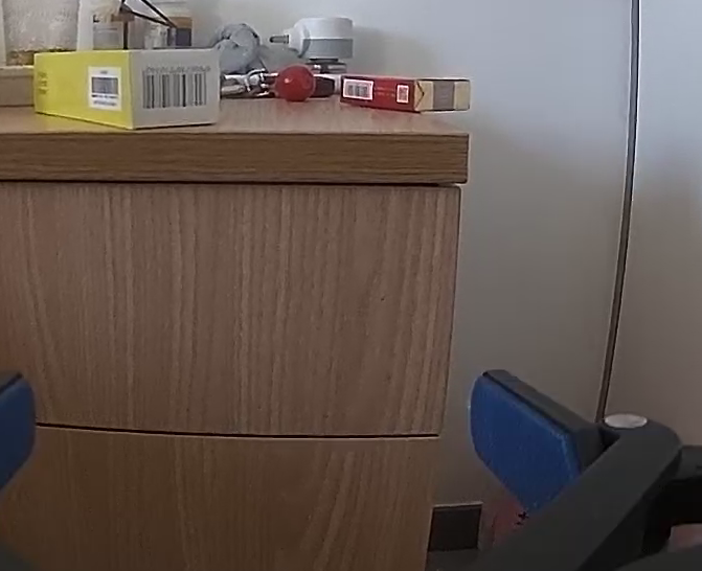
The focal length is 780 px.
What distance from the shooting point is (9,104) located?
52.2 centimetres

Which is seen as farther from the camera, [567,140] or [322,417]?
[567,140]

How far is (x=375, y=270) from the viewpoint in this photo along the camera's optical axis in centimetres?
40.8

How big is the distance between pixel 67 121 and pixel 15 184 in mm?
52

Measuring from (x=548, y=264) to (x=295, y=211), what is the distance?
586 millimetres

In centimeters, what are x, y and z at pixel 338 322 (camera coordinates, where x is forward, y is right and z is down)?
(41.5, -0.6, 2.0)

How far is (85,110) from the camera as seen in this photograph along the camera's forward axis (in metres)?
0.41

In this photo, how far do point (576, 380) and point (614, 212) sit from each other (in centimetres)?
21.8

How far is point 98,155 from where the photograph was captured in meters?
0.37

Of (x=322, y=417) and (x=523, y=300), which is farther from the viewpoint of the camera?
(x=523, y=300)

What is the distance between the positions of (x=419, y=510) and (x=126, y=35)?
0.55 metres

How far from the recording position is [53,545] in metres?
0.44

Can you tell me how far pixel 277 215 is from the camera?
1.296 ft

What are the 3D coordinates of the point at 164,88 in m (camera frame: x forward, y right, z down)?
(0.375, -0.093, -0.099)

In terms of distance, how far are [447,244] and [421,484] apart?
14.5 cm

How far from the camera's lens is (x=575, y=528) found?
0.237ft

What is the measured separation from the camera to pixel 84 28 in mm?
769

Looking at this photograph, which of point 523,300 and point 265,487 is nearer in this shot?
point 265,487

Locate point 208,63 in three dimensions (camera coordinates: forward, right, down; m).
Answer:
(0.388, -0.073, -0.115)

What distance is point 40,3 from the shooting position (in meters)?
0.67

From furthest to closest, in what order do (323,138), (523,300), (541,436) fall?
(523,300), (323,138), (541,436)

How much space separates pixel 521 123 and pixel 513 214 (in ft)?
0.35

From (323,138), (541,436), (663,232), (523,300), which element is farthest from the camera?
(523,300)
